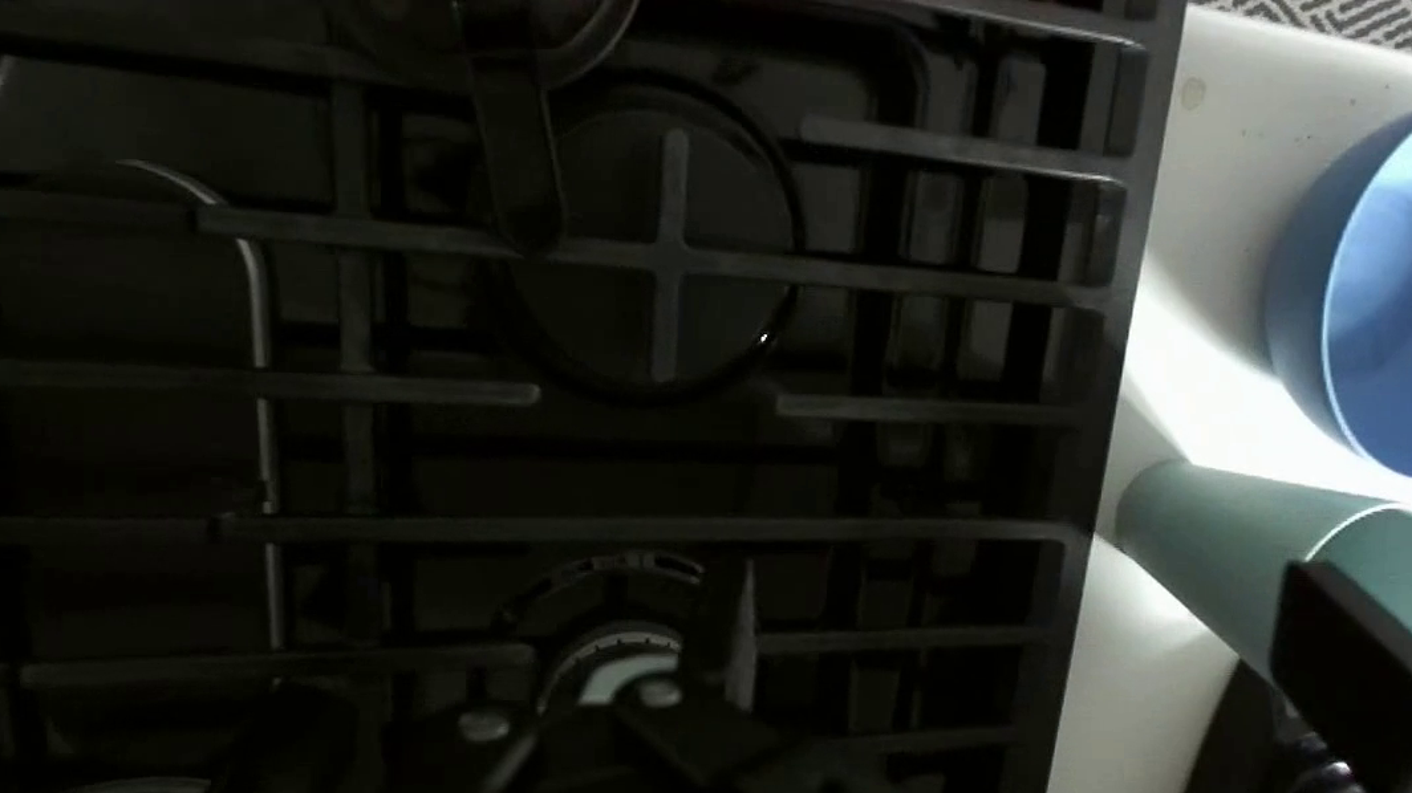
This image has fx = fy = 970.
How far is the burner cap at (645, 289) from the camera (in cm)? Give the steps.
Physical size ≈ 13.2 cm
Edges: (603, 400), (719, 96)
Size in the image = √((719 − 603)² + (400 − 96)²) = 325 px
Distance = focal length × physical size / size in the image = 970 × 13.2 / 325 = 39.4 cm
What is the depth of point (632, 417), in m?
0.409
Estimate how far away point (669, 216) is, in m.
0.346
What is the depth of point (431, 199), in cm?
35.7
